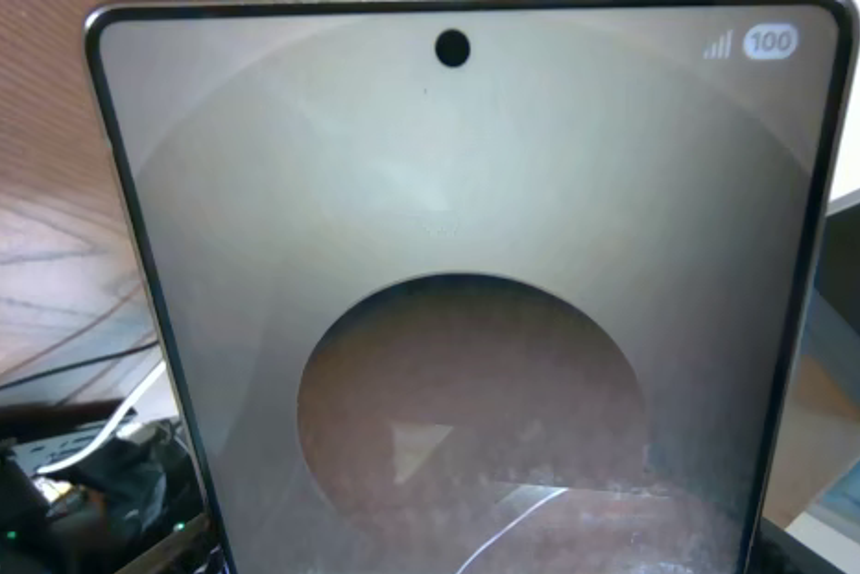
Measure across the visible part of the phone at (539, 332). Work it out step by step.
Physical size: about 8.7 cm
Opposite edges: (161, 334), (795, 331)
Size in the image = sqrt((795 - 161)^2 + (334 - 331)^2) = 634 px
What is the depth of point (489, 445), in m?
0.09
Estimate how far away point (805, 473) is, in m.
0.99
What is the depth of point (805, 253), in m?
0.08
